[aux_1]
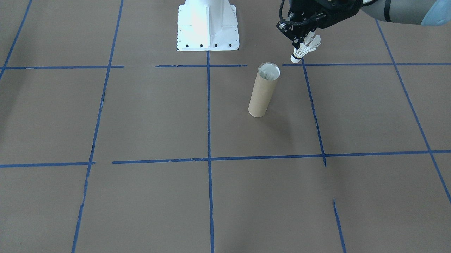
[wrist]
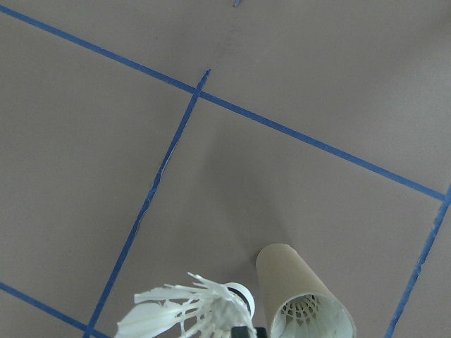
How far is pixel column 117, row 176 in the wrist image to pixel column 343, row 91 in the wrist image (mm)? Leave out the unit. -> 364
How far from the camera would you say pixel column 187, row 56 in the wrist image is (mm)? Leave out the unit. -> 510
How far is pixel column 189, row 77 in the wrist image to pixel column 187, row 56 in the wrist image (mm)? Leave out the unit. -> 32
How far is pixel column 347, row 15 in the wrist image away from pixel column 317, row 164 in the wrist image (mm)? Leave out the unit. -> 230
